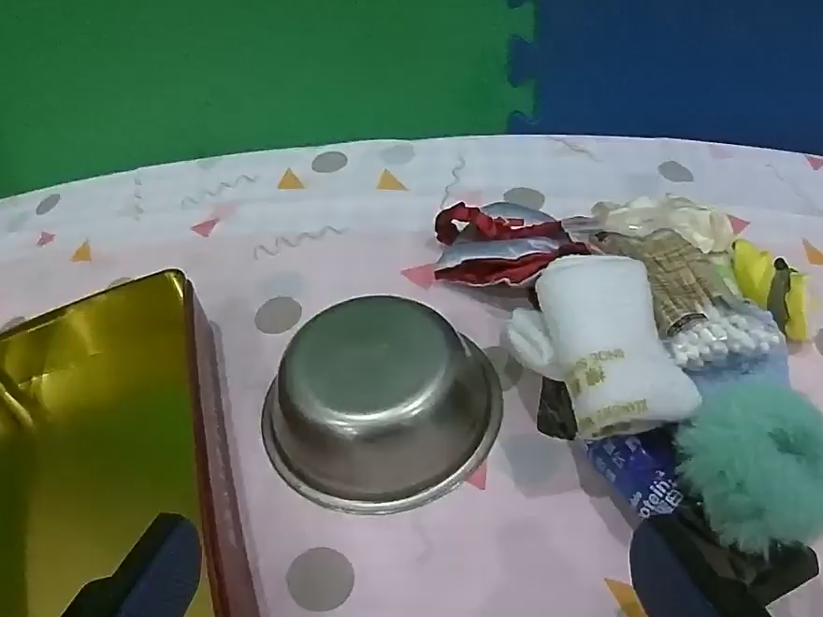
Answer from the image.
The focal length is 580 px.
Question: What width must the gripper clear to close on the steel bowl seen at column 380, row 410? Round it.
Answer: That'd be about 11 cm.

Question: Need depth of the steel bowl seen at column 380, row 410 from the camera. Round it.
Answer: 26 cm, roughly.

